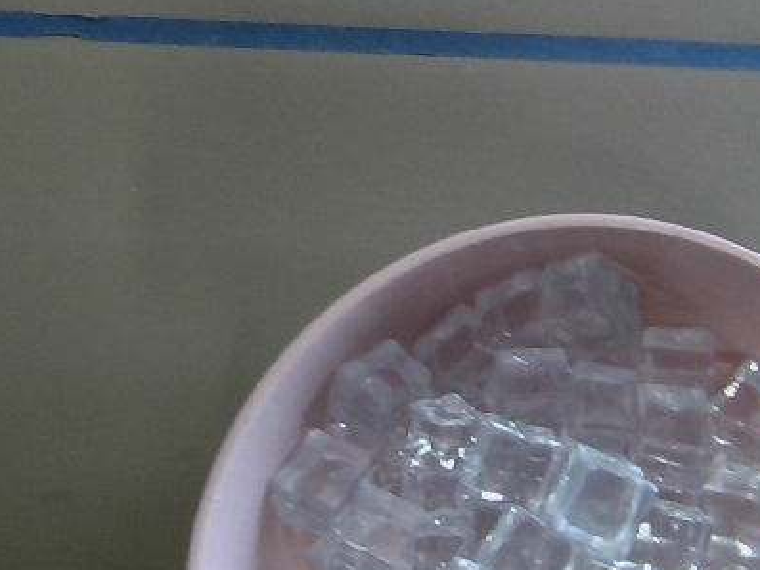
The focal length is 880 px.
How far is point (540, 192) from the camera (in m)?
0.332
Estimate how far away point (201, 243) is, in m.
0.327
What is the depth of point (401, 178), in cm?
33.1
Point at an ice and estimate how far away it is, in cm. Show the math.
Position in the image: (318, 477)
Endpoints: (286, 523), (344, 440)
Size in the image = √((344 − 286)² + (523 − 440)²) = 101 px
Physical size ≈ 3.0 cm
Depth = focal length × physical size / size in the image = 880 × 3.0 / 101 = 26.1 cm
